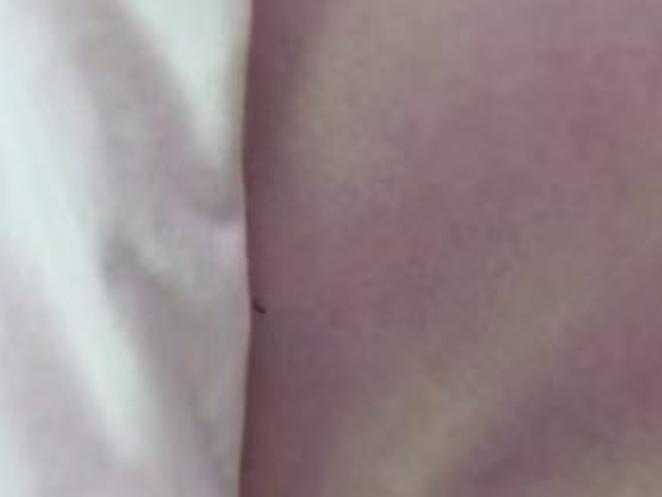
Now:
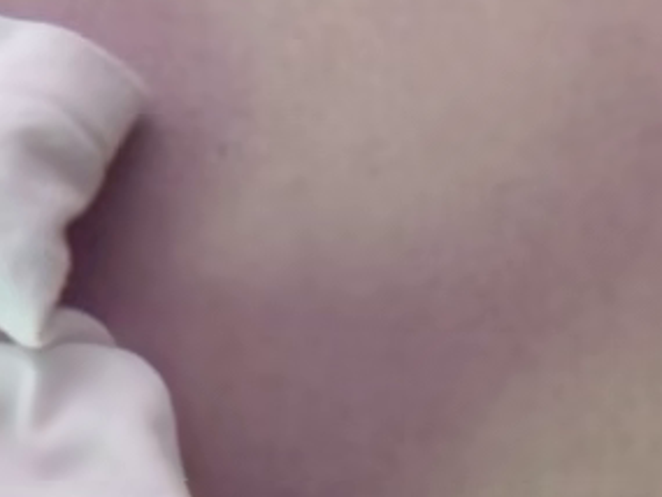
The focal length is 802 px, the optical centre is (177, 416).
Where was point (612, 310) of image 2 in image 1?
out of view
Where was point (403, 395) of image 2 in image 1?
[557, 88]
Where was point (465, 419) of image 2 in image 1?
[624, 120]
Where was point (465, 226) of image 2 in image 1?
out of view
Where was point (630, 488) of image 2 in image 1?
out of view
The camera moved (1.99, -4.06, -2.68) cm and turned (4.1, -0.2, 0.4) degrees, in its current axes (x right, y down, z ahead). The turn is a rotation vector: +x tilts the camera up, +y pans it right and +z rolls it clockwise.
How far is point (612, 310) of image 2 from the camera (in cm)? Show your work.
In image 1: out of view, so can't triangulate
Depth ≈ 13.0 cm
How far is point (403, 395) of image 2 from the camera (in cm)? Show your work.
In image 1: (557, 88)
Lens distortion: too large to triangulate
Depth ≈ 13.8 cm
